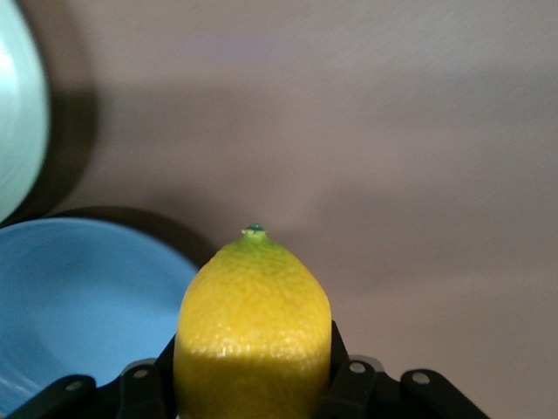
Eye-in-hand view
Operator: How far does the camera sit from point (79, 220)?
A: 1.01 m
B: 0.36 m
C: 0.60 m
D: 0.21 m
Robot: D
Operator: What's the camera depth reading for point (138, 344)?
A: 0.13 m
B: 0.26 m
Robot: B
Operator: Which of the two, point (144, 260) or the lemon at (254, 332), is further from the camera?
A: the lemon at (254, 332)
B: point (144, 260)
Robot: B
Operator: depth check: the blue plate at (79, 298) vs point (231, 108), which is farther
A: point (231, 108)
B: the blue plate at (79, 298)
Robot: B
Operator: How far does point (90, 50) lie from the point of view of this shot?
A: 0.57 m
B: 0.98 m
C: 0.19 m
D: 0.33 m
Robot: C
